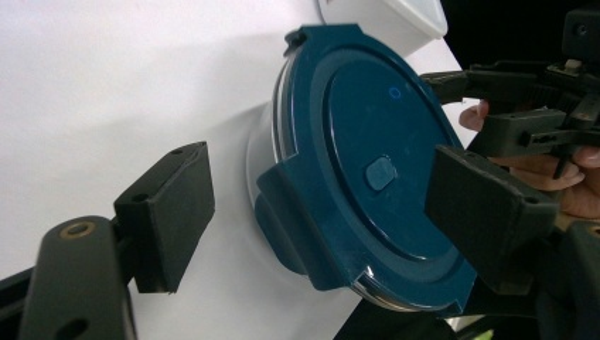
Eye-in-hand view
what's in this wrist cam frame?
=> Black gripper jaws are open around a clear round container with a dark teal snap-on lid on a white surface, with part of a white container and someone's fingers also in view.
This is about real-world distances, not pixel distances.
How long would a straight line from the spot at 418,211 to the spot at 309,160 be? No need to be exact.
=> About 68 millimeters, straight-line.
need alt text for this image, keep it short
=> A gripper reaches for a round food container with a blue-green lid.
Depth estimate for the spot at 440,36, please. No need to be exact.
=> Around 289 millimeters.
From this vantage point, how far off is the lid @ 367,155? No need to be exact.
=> It's about 138 millimeters away.
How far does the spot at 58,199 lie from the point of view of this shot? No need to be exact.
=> About 118 millimeters from the camera.
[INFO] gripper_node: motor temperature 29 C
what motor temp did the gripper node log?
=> The gripper node logged a motor temperature of 29 C.
